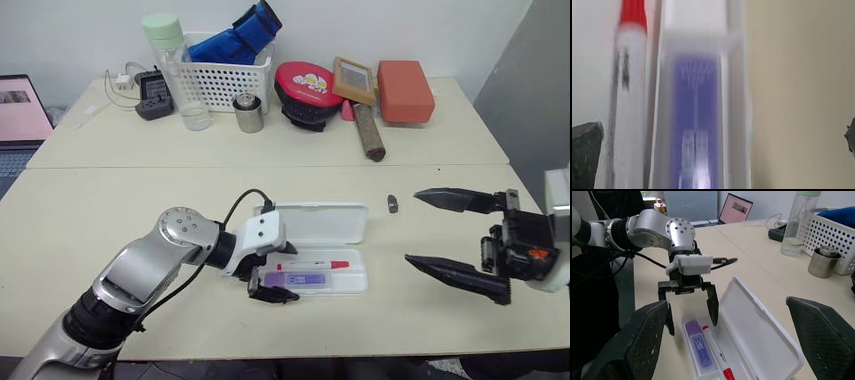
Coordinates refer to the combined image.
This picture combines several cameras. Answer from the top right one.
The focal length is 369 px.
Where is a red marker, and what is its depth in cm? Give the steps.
Location: (624, 147)
Edge pixels: (609, 118), (645, 120)
Span in the image = √((645 − 609)² + (120 − 118)²) = 36 px
Physical span ≈ 1.5 cm
Depth = focal length × physical span ÷ span in the image = 369 × 1.5 ÷ 36 = 15.4 cm
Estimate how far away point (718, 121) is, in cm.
15.5
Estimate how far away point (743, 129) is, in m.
0.166
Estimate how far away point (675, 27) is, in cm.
17.9
